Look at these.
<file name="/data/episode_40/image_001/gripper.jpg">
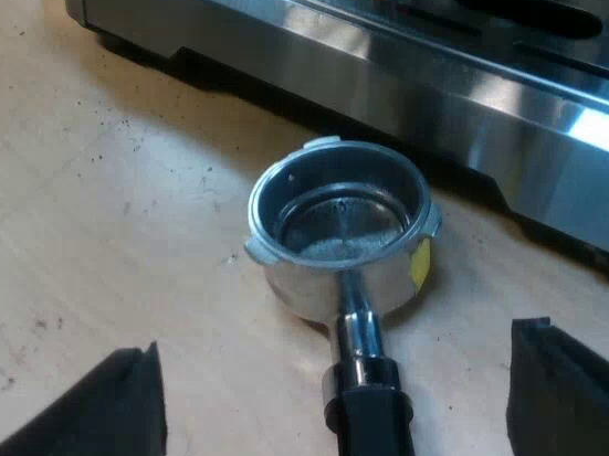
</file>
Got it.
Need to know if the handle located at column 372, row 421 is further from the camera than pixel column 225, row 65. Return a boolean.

False

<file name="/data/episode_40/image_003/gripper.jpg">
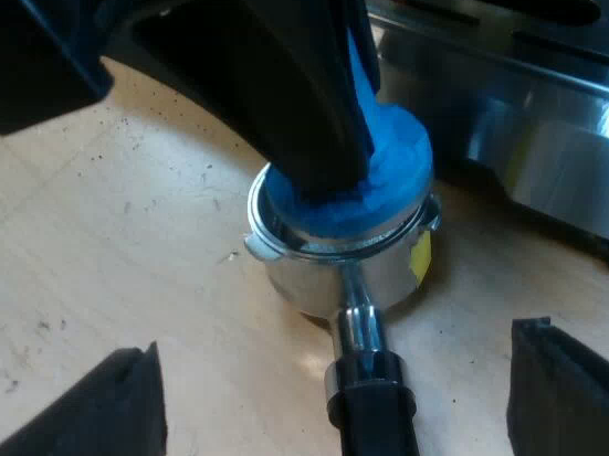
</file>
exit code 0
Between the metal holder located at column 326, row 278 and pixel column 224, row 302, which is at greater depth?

Pixel column 224, row 302.

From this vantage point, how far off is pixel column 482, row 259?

24.2 centimetres.

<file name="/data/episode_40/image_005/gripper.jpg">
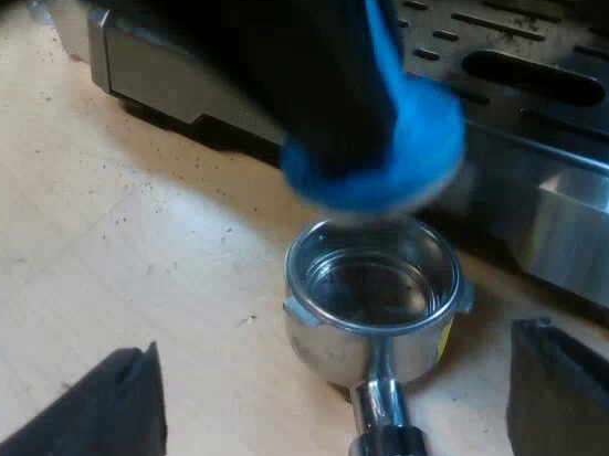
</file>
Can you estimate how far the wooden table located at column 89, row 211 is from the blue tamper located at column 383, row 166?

18.7 centimetres.

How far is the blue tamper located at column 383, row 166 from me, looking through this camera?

16.8 centimetres.

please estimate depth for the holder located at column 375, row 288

24.8 centimetres.

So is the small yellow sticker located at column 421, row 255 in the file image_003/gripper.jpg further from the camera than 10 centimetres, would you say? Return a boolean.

True

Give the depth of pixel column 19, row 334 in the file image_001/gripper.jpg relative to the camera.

24.1 centimetres.

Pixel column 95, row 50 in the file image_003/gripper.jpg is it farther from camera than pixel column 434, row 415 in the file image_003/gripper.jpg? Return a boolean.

False

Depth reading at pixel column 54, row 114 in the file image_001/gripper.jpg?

31.7 centimetres.

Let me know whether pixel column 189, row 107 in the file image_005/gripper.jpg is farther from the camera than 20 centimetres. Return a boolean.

True

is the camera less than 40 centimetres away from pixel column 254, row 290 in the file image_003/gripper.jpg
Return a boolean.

True

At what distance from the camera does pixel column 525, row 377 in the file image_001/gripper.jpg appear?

10.6 centimetres.

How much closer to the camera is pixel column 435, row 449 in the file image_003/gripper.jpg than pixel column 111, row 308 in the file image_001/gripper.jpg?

4.4 centimetres.

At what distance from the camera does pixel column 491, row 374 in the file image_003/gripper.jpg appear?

21.4 centimetres.

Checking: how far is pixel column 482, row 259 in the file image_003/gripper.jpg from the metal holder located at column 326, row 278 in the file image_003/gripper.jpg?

6.9 centimetres.

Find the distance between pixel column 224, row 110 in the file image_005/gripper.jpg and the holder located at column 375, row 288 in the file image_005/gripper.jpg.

11.2 centimetres.

